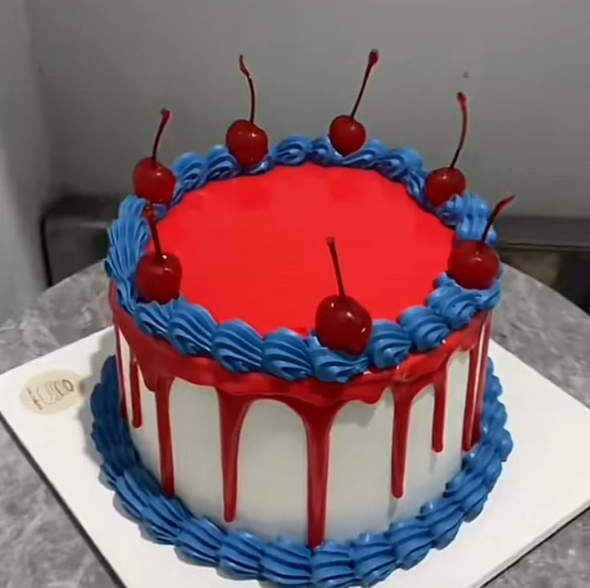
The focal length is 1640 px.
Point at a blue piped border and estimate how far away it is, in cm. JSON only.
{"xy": [284, 341], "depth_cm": 75.7}
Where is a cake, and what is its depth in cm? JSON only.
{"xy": [304, 357], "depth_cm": 75.6}
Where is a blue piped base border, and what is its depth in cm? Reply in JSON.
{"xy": [286, 553], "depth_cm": 80.8}
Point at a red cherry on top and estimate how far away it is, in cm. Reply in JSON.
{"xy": [342, 317], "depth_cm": 74.5}
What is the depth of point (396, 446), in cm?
79.7
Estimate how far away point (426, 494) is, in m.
0.835
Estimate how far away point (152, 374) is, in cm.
80.1
